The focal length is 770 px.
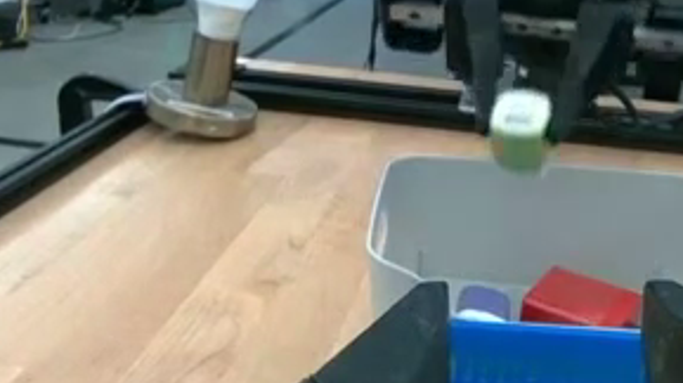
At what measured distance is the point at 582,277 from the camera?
1.386 feet

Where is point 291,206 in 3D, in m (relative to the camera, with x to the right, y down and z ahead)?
(-0.034, 0.011, 0.576)

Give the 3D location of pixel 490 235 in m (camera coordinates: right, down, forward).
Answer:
(0.093, 0.027, 0.466)

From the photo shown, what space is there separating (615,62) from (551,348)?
16.9cm

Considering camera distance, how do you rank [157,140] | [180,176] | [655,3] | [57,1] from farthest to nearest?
[57,1] → [157,140] → [180,176] → [655,3]

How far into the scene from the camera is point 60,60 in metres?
3.910

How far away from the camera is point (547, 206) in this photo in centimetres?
45.6

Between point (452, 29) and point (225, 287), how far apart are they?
0.201 metres

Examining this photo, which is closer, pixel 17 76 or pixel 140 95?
pixel 140 95

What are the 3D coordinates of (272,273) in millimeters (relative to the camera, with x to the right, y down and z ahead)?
(-40, 50, 486)

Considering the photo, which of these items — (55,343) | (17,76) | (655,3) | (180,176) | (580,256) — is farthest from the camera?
(17,76)

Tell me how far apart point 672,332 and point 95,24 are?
15.801ft

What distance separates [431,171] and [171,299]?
0.167 m

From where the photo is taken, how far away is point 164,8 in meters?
4.959

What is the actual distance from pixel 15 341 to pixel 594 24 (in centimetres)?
34.1

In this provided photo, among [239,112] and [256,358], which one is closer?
[256,358]

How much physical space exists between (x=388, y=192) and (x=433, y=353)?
0.364 meters

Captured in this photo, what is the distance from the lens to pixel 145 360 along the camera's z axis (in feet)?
1.340

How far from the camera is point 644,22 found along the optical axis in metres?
0.398

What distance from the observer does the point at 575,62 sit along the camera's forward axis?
383 mm

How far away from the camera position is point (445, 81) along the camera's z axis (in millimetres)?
831

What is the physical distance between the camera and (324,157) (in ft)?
2.190

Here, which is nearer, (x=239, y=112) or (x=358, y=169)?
(x=358, y=169)
